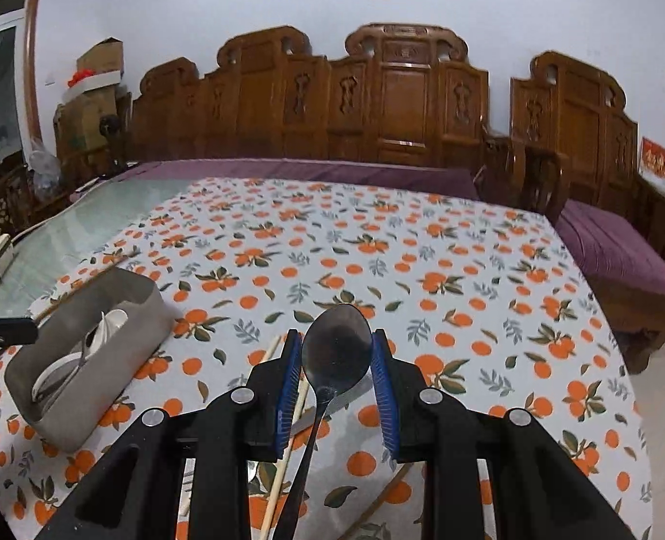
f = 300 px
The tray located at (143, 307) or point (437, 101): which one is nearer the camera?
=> the tray located at (143, 307)
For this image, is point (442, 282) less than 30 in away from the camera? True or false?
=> true
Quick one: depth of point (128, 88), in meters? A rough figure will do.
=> approximately 1.47 m
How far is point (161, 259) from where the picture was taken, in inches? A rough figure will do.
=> approximately 16 in
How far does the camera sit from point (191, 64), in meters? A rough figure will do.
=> approximately 1.27 m
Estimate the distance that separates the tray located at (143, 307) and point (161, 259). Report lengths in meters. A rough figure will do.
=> approximately 0.19 m
